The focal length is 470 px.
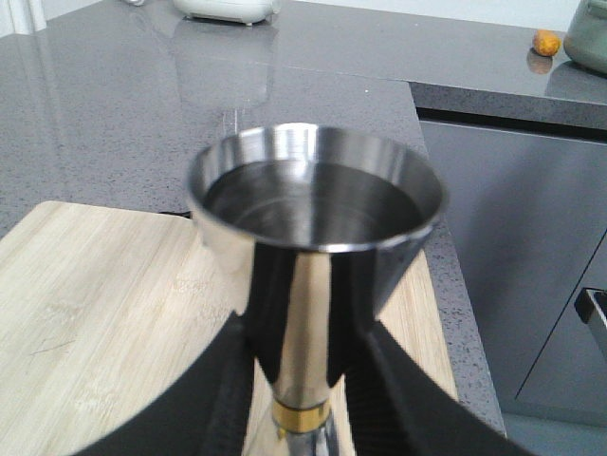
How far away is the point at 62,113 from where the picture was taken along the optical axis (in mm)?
513

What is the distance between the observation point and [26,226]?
0.316m

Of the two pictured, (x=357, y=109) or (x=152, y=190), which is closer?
(x=152, y=190)

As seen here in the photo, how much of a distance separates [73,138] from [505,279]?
2.686ft

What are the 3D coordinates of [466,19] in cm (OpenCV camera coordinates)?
(41.0, -47.8, 119.4)

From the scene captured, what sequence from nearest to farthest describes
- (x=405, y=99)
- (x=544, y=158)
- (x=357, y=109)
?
(x=357, y=109)
(x=405, y=99)
(x=544, y=158)

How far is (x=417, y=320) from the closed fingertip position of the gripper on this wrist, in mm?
175

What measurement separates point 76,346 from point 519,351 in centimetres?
104.0

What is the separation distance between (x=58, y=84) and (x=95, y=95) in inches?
2.32

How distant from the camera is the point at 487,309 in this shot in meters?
0.992

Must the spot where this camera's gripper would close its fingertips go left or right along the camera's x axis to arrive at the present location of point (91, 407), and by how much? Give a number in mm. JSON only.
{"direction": "left", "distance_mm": 96}

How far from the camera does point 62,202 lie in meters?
0.342

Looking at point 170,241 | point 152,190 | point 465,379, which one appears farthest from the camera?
point 152,190

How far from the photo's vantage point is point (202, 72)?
0.674 meters

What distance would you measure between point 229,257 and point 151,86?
1.914 ft

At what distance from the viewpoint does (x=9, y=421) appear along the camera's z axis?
20.4cm

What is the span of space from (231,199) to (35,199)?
1.104 ft

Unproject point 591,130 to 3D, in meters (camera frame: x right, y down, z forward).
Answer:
(0.462, -0.125, 0.760)

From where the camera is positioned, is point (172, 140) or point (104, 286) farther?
point (172, 140)

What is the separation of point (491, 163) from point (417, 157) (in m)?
0.764

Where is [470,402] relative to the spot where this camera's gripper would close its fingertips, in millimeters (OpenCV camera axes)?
(90, 70, 136)

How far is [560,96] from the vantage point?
73.2 centimetres

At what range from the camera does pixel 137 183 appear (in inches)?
16.10

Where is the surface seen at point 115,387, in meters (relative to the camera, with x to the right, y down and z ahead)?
(-0.089, 0.084, 0.223)

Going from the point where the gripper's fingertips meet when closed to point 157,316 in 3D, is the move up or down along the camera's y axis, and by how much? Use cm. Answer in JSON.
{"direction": "down", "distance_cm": 2.7}

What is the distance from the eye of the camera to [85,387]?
8.71 inches

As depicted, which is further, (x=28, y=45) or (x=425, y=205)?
(x=28, y=45)
